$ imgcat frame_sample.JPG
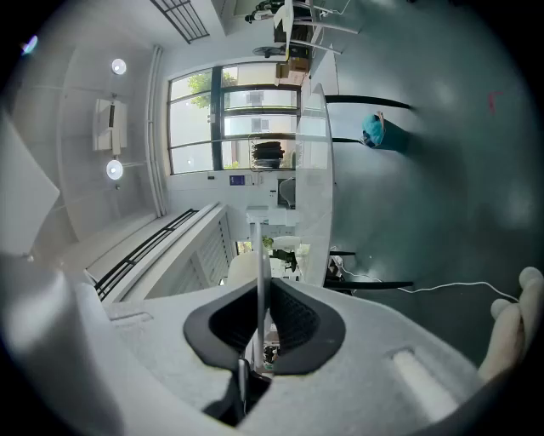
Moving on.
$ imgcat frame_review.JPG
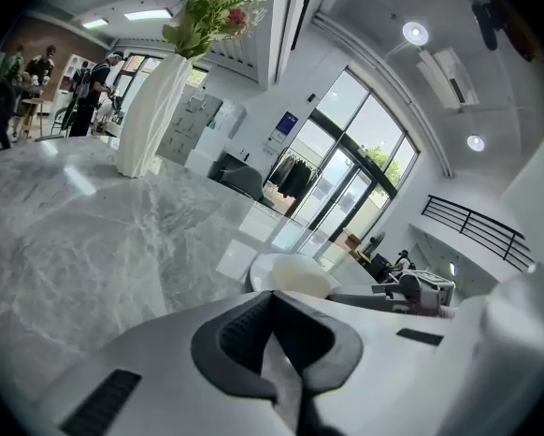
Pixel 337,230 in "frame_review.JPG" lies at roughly 12.8 ft from the camera.
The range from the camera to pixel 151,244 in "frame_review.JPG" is 0.4 ft.
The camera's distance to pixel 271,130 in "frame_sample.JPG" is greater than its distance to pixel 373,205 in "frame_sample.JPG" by 7.8 ft.
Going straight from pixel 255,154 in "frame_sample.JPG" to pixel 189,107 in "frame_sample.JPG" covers 9.5 ft.
